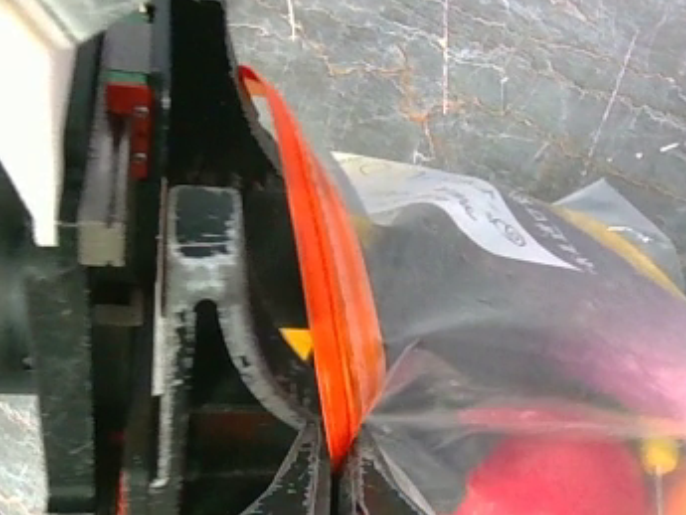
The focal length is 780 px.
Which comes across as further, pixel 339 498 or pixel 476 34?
pixel 476 34

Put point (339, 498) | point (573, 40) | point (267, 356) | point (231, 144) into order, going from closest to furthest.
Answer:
point (339, 498), point (267, 356), point (231, 144), point (573, 40)

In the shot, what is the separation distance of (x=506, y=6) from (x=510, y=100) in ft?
0.151

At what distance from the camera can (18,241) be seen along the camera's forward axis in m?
0.146

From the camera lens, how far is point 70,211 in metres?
0.123

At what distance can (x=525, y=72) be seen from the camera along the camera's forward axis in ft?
1.227

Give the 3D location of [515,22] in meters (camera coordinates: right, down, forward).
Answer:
(0.082, -0.110, 0.380)

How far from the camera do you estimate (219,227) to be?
12.9 centimetres

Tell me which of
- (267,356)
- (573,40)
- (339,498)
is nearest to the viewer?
(339,498)

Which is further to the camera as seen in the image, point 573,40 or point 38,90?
point 573,40

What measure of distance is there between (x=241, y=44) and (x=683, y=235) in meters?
0.235

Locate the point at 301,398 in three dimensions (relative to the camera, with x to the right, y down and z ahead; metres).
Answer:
(-0.008, 0.026, 0.142)

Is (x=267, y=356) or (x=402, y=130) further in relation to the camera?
(x=402, y=130)

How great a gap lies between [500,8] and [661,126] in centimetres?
9.4

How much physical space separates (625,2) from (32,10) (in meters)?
0.323

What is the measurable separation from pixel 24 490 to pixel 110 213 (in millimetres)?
328

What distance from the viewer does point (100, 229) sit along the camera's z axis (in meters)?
0.123

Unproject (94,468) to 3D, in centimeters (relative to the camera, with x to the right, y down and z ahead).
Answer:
(-5.1, 4.3, 15.4)

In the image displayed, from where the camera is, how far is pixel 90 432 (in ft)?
0.484

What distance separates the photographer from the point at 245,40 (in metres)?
0.413

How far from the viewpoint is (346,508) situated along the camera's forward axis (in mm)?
100

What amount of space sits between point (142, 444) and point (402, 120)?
26.9cm

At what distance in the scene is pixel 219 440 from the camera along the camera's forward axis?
143 millimetres
